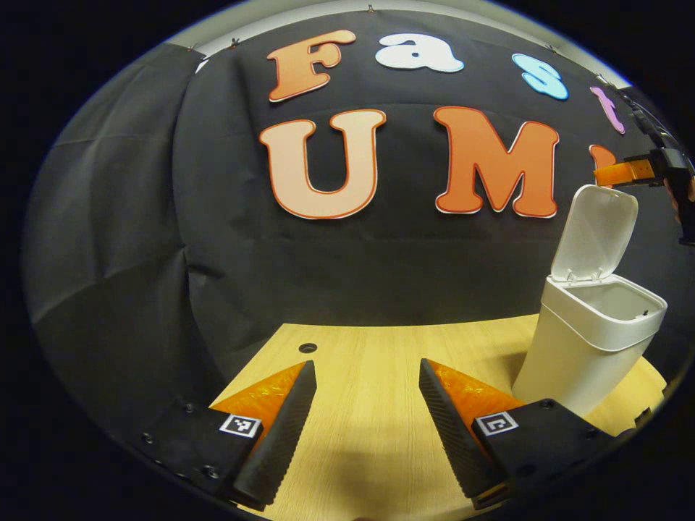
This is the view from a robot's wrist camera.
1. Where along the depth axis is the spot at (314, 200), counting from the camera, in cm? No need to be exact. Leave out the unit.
52
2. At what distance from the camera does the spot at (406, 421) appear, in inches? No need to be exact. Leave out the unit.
12
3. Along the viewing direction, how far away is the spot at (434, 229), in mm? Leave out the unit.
505
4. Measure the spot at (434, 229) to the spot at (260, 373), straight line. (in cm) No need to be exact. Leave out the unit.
56
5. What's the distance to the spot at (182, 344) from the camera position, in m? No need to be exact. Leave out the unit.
0.45
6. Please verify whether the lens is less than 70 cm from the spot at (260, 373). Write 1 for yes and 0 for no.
1
